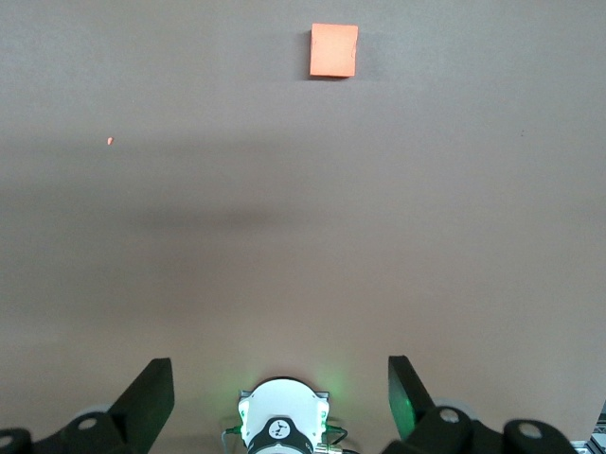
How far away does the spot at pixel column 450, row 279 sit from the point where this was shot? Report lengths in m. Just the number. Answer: 0.662
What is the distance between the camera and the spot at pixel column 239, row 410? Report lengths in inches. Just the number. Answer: 29.5
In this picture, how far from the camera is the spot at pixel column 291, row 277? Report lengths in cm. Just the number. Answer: 66.3
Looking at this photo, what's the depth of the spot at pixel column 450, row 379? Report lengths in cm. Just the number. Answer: 74.5
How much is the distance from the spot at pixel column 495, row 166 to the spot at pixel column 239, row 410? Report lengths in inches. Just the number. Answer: 26.3
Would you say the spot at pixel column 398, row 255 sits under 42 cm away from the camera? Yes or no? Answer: no
